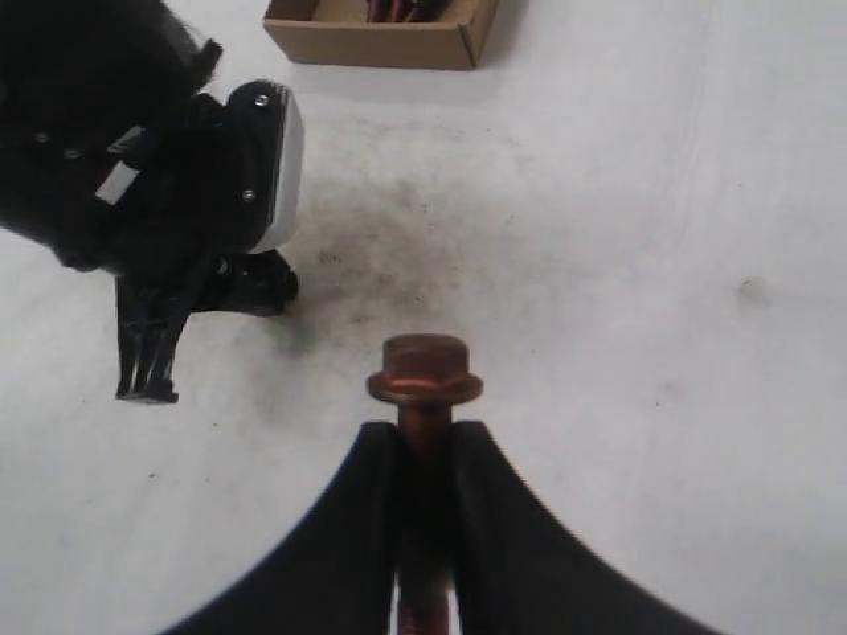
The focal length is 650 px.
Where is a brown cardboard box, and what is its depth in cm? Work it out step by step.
Position in the image: (319, 32)
Opposite edges: (270, 35), (487, 35)
Apparent size = 487 - 270 = 217 px
True size ~ 15.5 cm
Depth = focal length * true size / apparent size = 650 * 15.5 / 217 = 46.4 cm
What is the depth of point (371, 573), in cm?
7.2
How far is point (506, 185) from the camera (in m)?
0.395
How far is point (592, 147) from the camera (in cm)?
38.8
